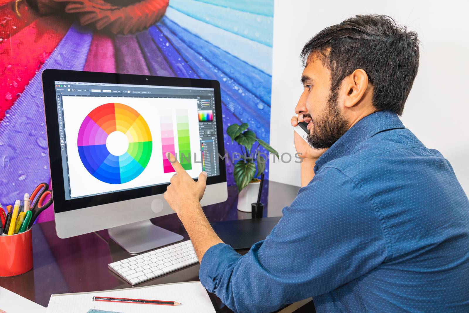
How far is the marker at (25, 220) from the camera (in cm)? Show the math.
Opposite edges: (30, 210), (21, 232)
Real size parallel to the image plane ≈ 5.8 cm
Size in pixels = √((30 - 21)² + (232 - 210)²) = 24 px
Focal length ≈ 330 px
Depth = focal length × real size / size in pixels = 330 × 5.8 / 24 = 79.8 cm
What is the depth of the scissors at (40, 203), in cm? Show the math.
Opposite edges: (47, 183), (28, 228)
Real size parallel to the image plane ≈ 13.1 cm
Size in pixels = √((47 - 28)² + (228 - 183)²) = 49 px
Depth = focal length × real size / size in pixels = 330 × 13.1 / 49 = 88.2 cm
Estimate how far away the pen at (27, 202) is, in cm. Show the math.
Opposite edges: (26, 193), (26, 211)
Real size parallel to the image plane ≈ 4.7 cm
Size in pixels = 211 - 193 = 18 px
Depth = focal length × real size / size in pixels = 330 × 4.7 / 18 = 86.2 cm
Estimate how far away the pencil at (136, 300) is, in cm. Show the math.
Opposite edges: (92, 298), (181, 304)
Real size parallel to the image plane ≈ 18.5 cm
Size in pixels = √((181 - 92)² + (304 - 298)²) = 89 px
Depth = focal length × real size / size in pixels = 330 × 18.5 / 89 = 68.6 cm
